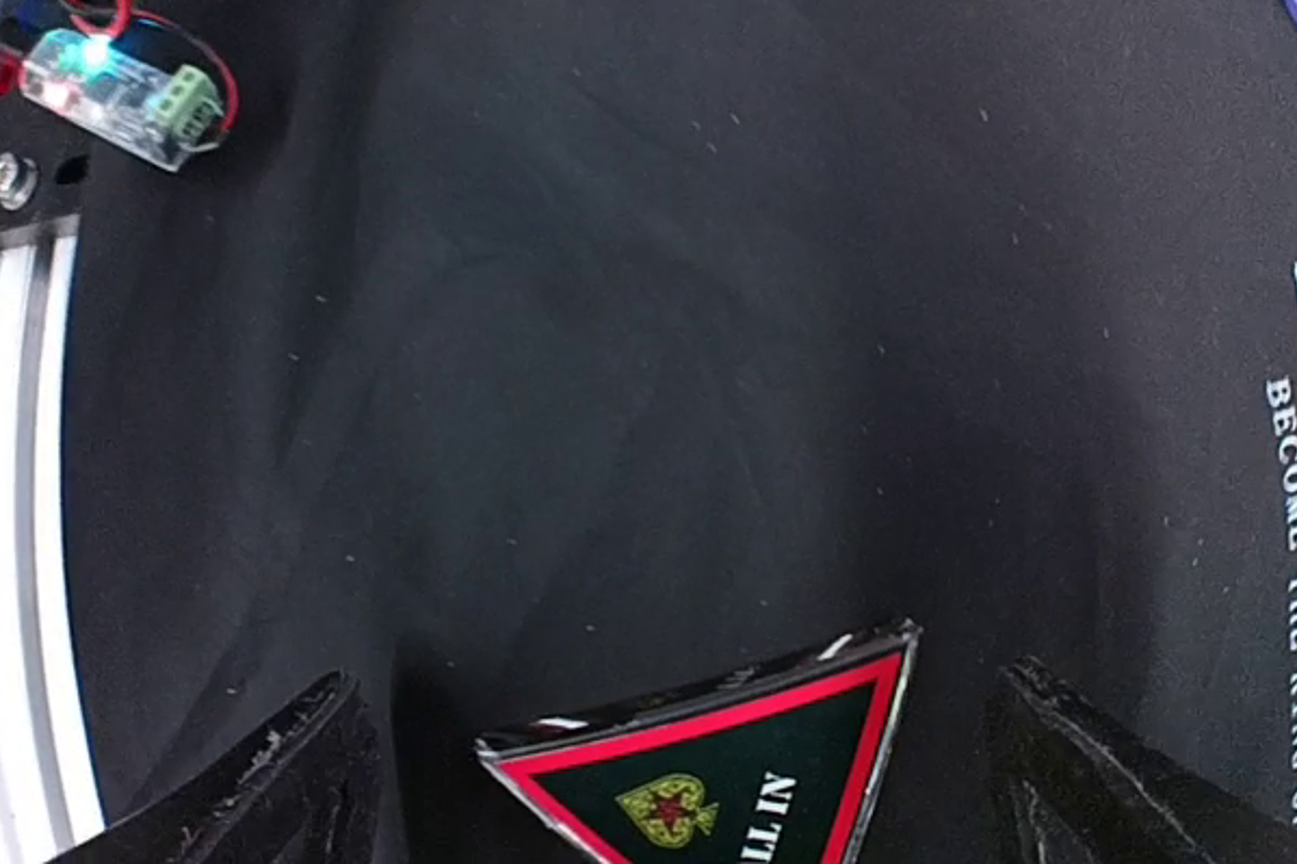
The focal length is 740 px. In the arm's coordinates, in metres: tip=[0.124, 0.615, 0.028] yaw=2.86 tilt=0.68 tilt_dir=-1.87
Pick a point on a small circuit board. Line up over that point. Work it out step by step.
Small circuit board: pixel (159, 115)
Going straight down, the gripper lands at: (680, 715)
Offset right in the picture ≈ -0.090 m
Offset up in the picture ≈ 0.094 m
Picture right, in the arm's axes = (cos(yaw), sin(yaw)) = (cos(2.86), sin(2.86)) = (-0.961, 0.278)
Picture up, in the arm's axes = (-sin(yaw), cos(yaw)) = (-0.278, -0.961)
Move = offset right * picture right + offset up * picture up = -0.090 * (-0.961, 0.278) + 0.094 * (-0.278, -0.961) = (0.060, -0.115) m
New position = tip + move = (0.124, 0.615) + (0.060, -0.115) = (0.184, 0.500) m
Length of the move = sqrt(0.060^2 + (-0.115)^2) = 0.130 m
Lined up to begin with (within 0.02 m)? 0.130 >= 0.02, so no
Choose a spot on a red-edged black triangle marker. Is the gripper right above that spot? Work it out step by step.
Red-edged black triangle marker: pixel (756, 765)
Going straight down, the gripper lands at: (680, 715)
Offset right in the picture ≈ 0.011 m
Offset up in the picture ≈ -0.008 m
Picture right, in the arm's axes = (cos(yaw), sin(yaw)) = (cos(2.86), sin(2.86)) = (-0.961, 0.278)
Picture up, in the arm's axes = (-sin(yaw), cos(yaw)) = (-0.278, -0.961)
Move = offset right * picture right + offset up * picture up = 0.011 * (-0.961, 0.278) + (-0.008) * (-0.278, -0.961) = (-0.008, 0.011) m
New position = tip + move = (0.124, 0.615) + (-0.008, 0.011) = (0.116, 0.626) m
Length of the move = sqrt((-0.008)^2 + 0.011^2) = 0.014 m
Lined up (within 0.02 m)? 0.014 < 0.02, so yes
